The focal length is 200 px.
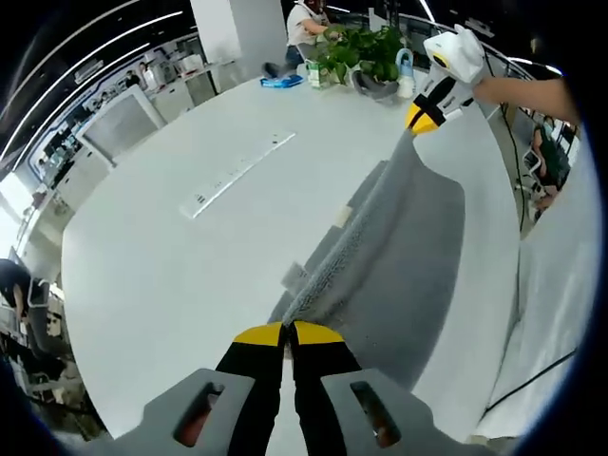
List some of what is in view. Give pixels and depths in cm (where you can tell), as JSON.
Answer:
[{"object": "white table", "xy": [171, 256], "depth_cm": 27.5}, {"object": "grey towel", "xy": [399, 247], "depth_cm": 22.8}, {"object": "cable", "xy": [528, 382]}, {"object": "long white power strip", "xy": [237, 174], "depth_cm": 36.3}]

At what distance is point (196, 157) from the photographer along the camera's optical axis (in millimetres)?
426

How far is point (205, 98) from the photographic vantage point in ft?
9.919

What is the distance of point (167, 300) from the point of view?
9.23 inches

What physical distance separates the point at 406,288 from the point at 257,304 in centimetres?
17.5

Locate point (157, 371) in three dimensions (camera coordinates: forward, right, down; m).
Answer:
(0.173, -0.190, 0.193)

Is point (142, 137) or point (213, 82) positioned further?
point (213, 82)

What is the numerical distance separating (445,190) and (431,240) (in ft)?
0.429

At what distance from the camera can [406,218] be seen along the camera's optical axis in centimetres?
25.5

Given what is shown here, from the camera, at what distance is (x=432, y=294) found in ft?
0.630

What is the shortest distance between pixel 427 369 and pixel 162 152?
2.521 ft

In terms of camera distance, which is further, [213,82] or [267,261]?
[213,82]

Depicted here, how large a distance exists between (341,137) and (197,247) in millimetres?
362

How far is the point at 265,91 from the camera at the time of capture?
2.153 ft

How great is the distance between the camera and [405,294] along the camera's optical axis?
19.6 cm

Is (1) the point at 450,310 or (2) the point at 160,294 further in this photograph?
(2) the point at 160,294

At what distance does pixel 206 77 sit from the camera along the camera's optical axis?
271.4 centimetres

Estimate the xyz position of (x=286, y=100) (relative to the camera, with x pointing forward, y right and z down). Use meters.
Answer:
(0.569, -0.033, -0.434)
